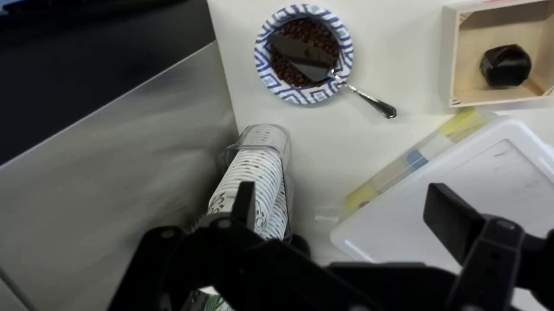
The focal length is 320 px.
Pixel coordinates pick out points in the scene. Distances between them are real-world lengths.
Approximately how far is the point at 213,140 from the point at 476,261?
46.4cm

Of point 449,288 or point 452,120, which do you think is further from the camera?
point 452,120

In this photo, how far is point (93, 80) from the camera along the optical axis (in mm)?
285

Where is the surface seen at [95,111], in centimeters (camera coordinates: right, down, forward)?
(-16.6, -4.1, 28.7)

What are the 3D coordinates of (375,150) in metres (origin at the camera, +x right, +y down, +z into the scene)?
(0.176, -0.011, 0.581)

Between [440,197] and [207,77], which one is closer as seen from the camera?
[440,197]

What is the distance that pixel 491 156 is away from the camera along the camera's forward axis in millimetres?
422

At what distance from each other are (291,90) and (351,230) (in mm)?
257

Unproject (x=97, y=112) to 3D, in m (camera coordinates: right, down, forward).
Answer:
(-0.165, -0.041, 0.289)

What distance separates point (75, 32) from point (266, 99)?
0.34 metres

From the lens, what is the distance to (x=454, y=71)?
43.8 cm

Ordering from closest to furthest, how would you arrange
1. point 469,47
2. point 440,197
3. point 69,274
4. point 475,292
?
point 475,292 → point 440,197 → point 69,274 → point 469,47

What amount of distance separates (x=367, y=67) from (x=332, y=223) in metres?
0.34

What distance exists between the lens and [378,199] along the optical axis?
50.3 cm

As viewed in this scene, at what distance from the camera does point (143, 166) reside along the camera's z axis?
1.157ft

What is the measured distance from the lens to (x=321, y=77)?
509mm

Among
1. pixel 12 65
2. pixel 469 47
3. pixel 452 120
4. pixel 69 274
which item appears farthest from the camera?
pixel 452 120

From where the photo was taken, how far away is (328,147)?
1.958 ft

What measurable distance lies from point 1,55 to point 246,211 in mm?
212

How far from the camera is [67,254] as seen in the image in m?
0.26

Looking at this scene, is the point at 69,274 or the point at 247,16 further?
the point at 247,16

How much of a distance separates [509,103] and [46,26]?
1.948ft

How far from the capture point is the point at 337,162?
2.001 feet
